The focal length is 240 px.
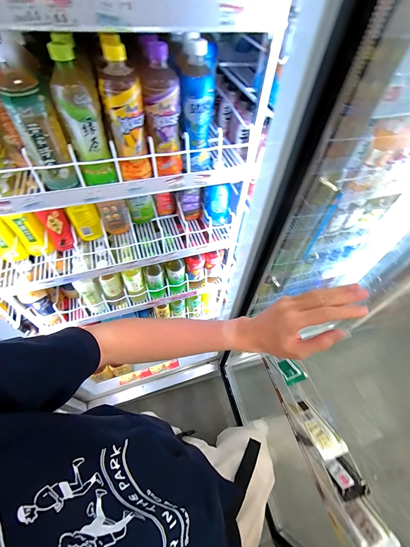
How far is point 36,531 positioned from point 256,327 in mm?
285

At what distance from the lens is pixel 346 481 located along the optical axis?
355mm

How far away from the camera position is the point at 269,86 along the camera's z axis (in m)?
0.47

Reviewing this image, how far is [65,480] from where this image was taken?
22.3 centimetres

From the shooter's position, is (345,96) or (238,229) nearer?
(345,96)

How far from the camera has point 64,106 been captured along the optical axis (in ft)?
1.25

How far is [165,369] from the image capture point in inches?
47.06

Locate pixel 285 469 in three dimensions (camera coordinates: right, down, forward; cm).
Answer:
(36.6, 89.1, 107.2)

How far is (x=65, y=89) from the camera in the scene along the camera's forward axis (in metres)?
0.38

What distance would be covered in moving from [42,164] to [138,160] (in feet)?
0.56

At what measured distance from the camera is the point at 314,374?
1.17m

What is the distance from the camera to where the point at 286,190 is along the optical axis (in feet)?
1.28

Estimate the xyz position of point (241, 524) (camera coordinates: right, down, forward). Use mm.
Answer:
(66, 459, 432)

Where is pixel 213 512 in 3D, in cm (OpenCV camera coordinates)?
(1.1, 33.2, 32.7)

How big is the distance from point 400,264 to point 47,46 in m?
1.20

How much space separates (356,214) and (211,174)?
0.68 m

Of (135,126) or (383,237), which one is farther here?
(383,237)

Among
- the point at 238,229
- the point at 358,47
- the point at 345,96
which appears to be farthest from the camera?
the point at 238,229

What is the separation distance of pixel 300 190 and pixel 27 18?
42.1 cm

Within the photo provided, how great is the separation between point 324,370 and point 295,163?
1123mm

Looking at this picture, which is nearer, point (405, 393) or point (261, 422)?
point (261, 422)

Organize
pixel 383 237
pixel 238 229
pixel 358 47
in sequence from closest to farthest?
1. pixel 358 47
2. pixel 238 229
3. pixel 383 237

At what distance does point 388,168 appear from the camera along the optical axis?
73.2 cm
